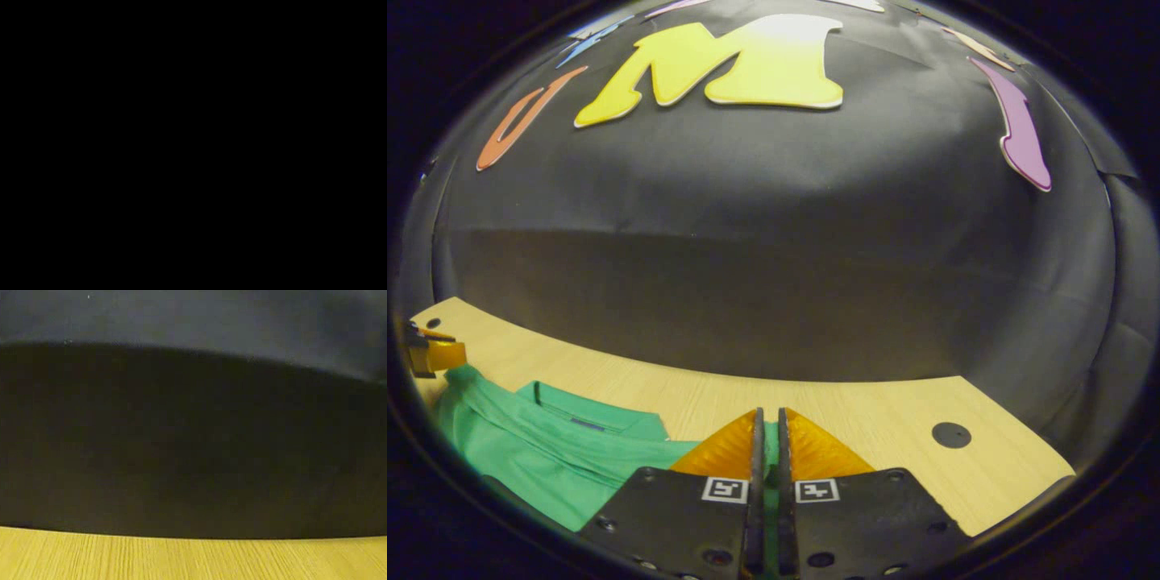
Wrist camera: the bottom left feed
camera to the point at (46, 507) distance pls 19.0 cm
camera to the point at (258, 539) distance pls 23.0 cm
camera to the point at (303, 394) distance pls 19.4 cm
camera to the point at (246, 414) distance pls 19.1 cm
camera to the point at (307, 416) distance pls 19.9 cm
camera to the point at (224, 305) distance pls 16.8 cm
